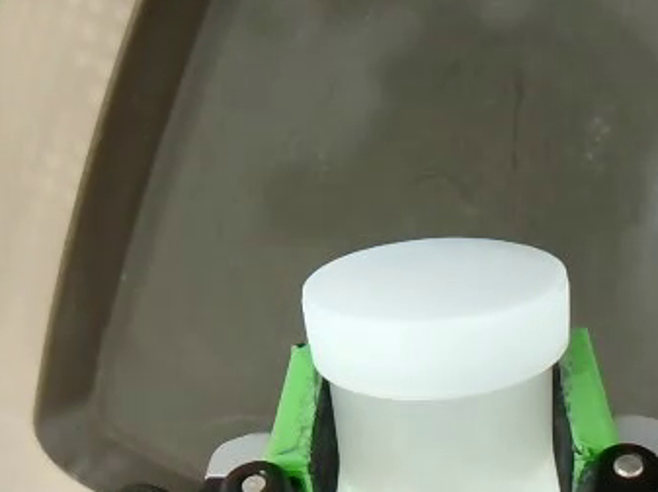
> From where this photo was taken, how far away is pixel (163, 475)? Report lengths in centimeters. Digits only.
33.4
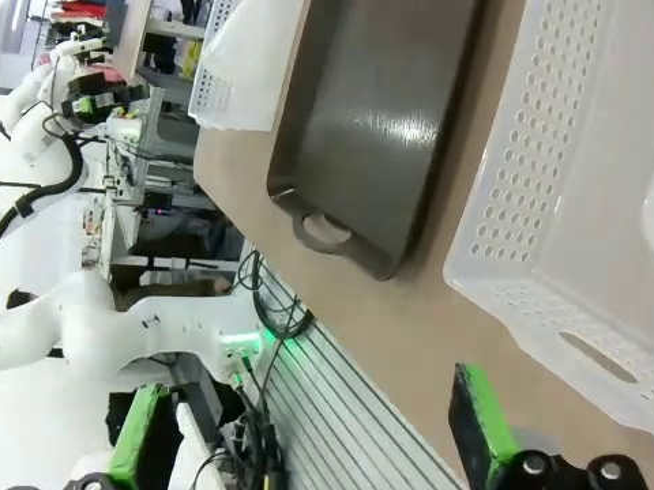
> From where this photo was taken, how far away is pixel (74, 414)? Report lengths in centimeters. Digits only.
294.2
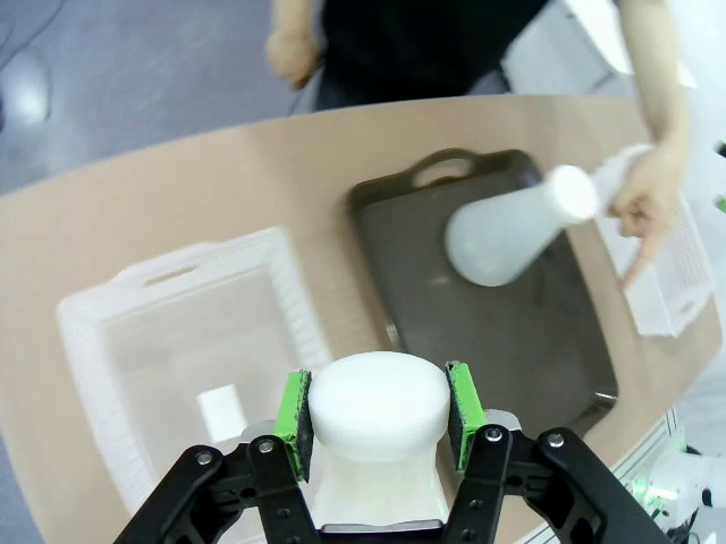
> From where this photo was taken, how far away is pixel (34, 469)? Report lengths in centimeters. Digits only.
29.5
